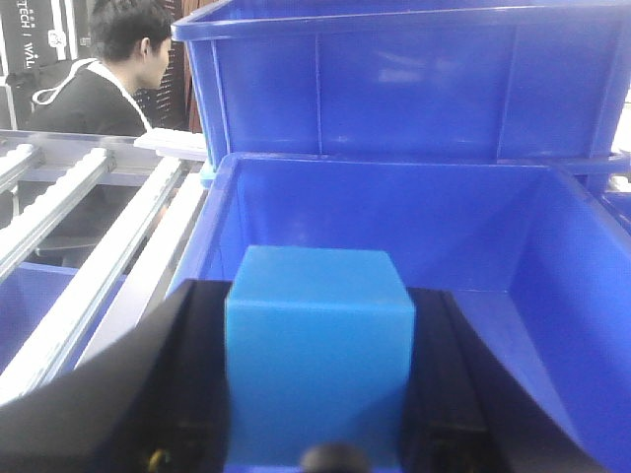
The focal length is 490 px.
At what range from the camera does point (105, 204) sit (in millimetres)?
1236

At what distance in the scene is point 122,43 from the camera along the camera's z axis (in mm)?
1279

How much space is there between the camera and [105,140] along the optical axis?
100.5 cm

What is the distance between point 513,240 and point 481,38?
0.218 metres

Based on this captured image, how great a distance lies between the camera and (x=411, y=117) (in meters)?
0.506

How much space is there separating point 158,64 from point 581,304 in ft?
4.120

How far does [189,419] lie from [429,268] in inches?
20.06

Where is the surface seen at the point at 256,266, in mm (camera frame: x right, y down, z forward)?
(-10, 11, 105)

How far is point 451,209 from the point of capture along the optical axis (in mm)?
523

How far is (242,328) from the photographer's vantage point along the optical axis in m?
0.091

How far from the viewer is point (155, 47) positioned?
133.0 centimetres

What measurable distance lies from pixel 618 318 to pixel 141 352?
394 millimetres

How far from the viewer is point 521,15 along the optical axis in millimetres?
448

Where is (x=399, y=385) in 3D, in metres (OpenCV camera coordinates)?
(0.018, 0.032, 0.091)

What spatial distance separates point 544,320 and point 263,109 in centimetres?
35.5

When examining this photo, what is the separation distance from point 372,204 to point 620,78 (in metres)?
0.271

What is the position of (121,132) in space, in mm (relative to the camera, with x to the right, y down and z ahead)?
(-463, -211, 1243)

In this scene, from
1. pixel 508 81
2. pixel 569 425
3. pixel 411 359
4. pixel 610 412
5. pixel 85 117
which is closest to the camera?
pixel 411 359

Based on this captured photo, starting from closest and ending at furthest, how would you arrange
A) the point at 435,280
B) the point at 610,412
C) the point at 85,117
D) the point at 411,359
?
the point at 411,359
the point at 610,412
the point at 435,280
the point at 85,117

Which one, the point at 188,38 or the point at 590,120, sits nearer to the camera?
the point at 188,38

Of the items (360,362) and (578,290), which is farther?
(578,290)

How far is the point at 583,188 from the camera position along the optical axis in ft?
1.497

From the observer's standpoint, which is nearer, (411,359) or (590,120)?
(411,359)
